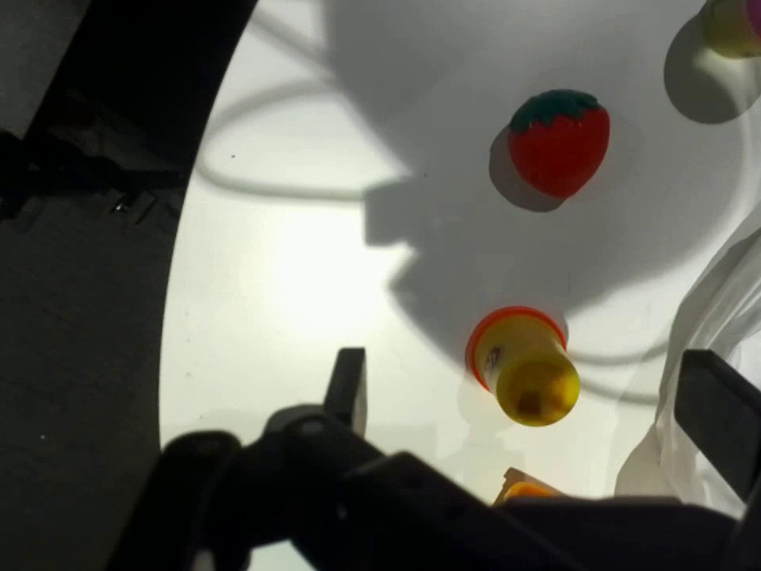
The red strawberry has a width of 4.6 centimetres.
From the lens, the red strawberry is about 25.5 centimetres away.
